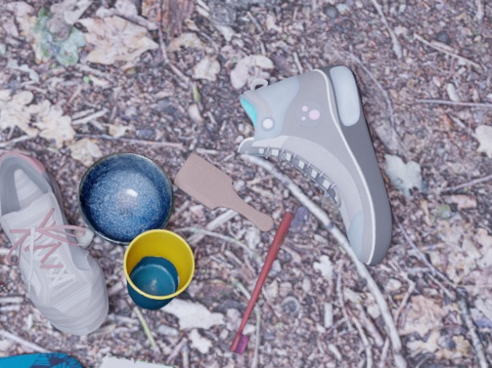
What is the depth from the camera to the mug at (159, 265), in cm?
103.3
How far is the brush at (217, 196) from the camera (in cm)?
111.9
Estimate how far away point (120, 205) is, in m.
1.050
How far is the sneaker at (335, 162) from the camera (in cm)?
110.3
